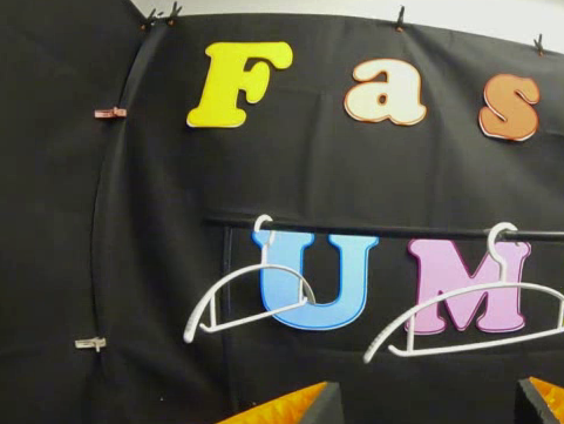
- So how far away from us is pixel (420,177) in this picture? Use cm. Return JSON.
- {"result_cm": 98}
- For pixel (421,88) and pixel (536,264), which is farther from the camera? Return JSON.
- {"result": "pixel (421,88)"}
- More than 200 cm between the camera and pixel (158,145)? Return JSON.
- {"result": false}
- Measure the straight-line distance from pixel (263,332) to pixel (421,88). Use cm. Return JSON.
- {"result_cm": 92}
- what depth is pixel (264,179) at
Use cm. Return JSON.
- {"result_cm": 104}
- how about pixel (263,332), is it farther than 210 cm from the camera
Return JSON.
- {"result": false}
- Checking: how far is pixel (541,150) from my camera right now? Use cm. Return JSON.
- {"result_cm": 90}
